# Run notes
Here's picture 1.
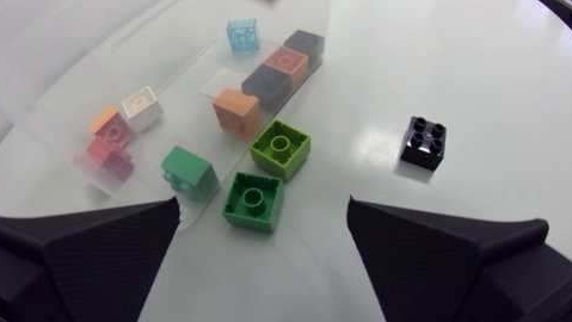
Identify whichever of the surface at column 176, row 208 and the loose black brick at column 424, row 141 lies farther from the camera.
The loose black brick at column 424, row 141 is the farther one.

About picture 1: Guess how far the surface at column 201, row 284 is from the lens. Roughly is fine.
That's 160 millimeters.

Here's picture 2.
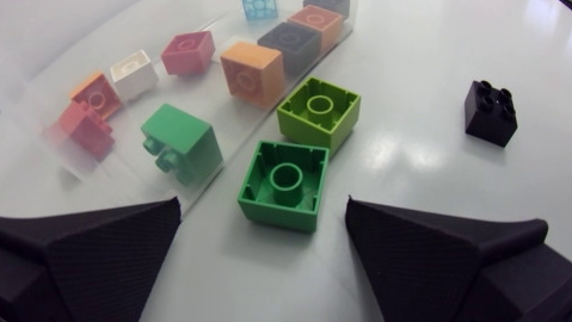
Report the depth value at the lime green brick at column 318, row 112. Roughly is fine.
I'd say 129 millimeters.

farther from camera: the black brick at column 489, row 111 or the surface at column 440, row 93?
My answer is the surface at column 440, row 93.

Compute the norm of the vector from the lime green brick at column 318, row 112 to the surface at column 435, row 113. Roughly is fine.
It's about 81 millimeters.

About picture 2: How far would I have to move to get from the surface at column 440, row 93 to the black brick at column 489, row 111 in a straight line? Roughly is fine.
approx 43 millimeters

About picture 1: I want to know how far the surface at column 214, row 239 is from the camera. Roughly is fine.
Estimated at 177 millimeters.

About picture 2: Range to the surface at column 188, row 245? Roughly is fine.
It's roughly 117 millimeters from the lens.

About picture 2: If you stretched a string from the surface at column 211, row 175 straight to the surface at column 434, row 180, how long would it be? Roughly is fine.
113 millimeters or so.

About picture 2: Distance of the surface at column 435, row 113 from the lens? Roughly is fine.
Roughly 150 millimeters.

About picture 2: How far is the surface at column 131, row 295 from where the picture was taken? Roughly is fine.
Approximately 64 millimeters.

